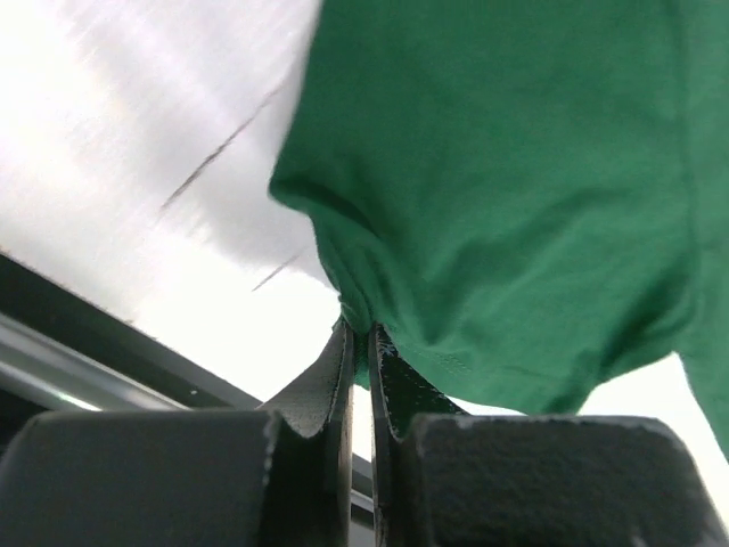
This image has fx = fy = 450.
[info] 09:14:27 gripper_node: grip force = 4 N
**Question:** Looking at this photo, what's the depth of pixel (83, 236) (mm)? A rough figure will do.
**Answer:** 133

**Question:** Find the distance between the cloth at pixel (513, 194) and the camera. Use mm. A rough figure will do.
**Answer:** 157

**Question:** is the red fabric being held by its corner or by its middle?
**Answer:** the fabric is actually green, not red, and it's held near its edge.

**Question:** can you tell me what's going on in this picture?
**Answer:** a dark two-fingered gripper is pinching the edge of a piece of green fabric that's lying on a white surface with a few dark marks.

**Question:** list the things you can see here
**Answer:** a green cloth, a pair of dark gripper fingers, a white surface, and a dark and grey strip along its edge.

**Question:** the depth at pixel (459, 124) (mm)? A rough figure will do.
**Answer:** 141

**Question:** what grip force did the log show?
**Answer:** 4 N

